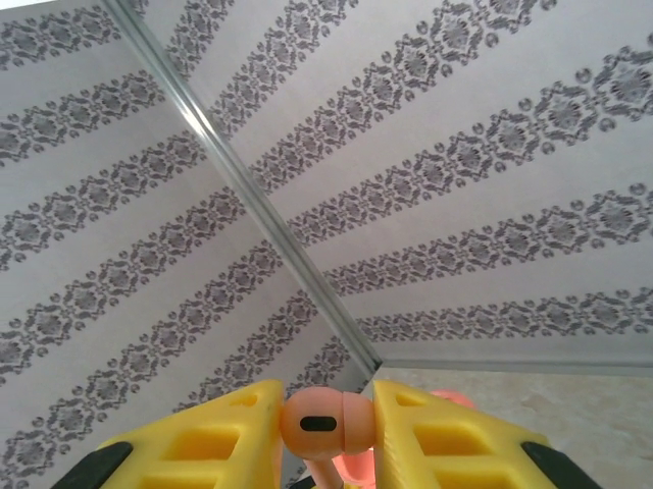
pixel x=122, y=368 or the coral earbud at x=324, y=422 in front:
The coral earbud at x=324, y=422
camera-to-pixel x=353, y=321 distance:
91 cm
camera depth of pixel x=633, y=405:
47 cm
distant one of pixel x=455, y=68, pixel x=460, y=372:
Pixel x=460, y=372
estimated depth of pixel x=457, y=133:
51 cm
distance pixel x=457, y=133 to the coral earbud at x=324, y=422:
50 cm
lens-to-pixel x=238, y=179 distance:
83 cm
